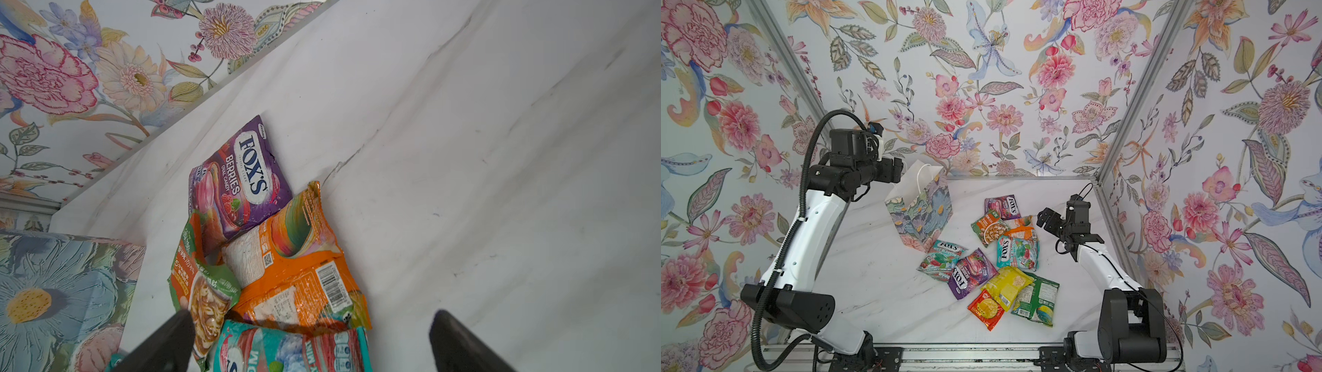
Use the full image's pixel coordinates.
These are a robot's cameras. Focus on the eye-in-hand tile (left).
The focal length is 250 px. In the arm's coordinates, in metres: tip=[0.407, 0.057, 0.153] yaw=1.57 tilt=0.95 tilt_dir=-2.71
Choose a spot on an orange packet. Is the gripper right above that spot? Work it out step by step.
Orange packet: pixel (294, 279)
Where the gripper would land: (392, 301)
Gap right in the picture ~ -0.077 m
Gap up in the picture ~ 0.017 m
Picture right, in the arm's axes = (cos(yaw), sin(yaw)) = (cos(1.57), sin(1.57)) = (0.001, 1.000)
Picture up, in the arm's axes = (-sin(yaw), cos(yaw)) = (-1.000, 0.001)
Move = gap right * picture right + gap up * picture up = -0.077 * (0.001, 1.000) + 0.017 * (-1.000, 0.001) = (-0.017, -0.077) m
Goal = tip + move = (0.407, 0.057) + (-0.017, -0.077) = (0.390, -0.020) m
Length of the move = sqrt((-0.017)**2 + (-0.077)**2) = 0.079 m
Lined up (within 0.02 m)? 0.079 >= 0.02, so no
